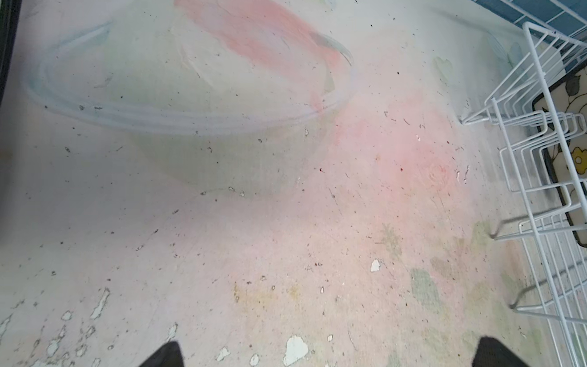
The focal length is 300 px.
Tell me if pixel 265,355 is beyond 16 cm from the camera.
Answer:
yes
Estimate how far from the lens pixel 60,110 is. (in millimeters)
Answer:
220
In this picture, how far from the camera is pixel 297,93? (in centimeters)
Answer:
29.4
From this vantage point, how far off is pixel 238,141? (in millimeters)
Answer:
260
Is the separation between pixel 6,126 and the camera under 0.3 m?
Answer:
yes
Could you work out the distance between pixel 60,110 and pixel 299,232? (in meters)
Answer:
0.187
